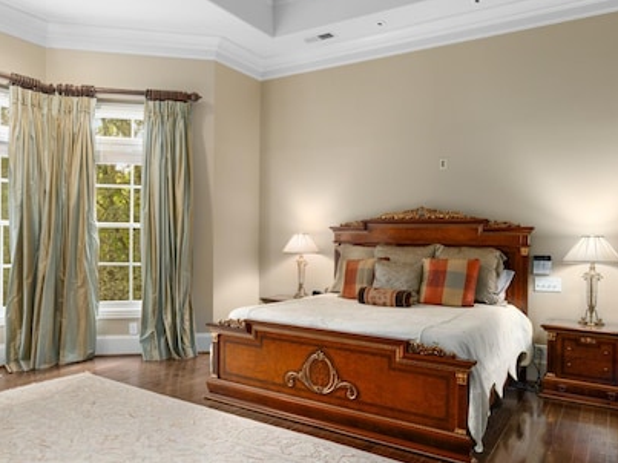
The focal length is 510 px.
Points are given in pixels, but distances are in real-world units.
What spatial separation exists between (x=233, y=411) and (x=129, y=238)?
2495 mm

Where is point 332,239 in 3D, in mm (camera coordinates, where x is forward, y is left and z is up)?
(5583, -236, -96)

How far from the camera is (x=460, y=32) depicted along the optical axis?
4.94 meters

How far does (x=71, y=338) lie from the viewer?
4736mm

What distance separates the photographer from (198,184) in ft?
17.7

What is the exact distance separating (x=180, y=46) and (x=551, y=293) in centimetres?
423

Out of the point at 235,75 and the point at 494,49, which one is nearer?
the point at 494,49

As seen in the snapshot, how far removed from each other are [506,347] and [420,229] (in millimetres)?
1623

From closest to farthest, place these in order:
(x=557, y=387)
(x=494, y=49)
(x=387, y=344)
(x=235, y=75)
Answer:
(x=387, y=344) → (x=557, y=387) → (x=494, y=49) → (x=235, y=75)

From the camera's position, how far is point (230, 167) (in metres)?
5.63

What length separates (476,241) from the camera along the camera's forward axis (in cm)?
472

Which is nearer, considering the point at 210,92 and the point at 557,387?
the point at 557,387

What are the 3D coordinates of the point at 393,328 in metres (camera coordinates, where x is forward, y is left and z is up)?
(3.20, -0.51, -0.61)

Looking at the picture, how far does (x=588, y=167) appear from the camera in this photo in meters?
4.40

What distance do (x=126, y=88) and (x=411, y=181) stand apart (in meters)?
3.04

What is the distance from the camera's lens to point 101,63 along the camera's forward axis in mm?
5056

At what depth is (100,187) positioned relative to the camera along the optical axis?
5180 mm

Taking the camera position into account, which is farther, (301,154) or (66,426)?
(301,154)

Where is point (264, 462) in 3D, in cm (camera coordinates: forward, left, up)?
(277, 25, -128)

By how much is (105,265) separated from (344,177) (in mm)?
2706

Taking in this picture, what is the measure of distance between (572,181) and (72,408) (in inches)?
170

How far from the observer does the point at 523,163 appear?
466 cm

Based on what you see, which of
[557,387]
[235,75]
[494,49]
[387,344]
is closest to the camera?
[387,344]
